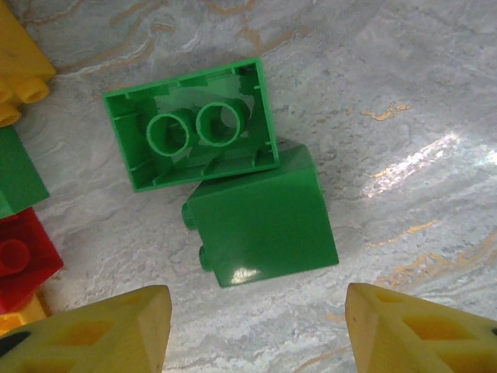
Which of the green brick at column 23, row 189 or the green lego at column 261, row 223 would come nearer the other if slid leftward in the camera's view?
the green lego
Suppose the planner mirrors the frame horizontally. Which side, right or left, holds the green brick at column 23, row 189?
right
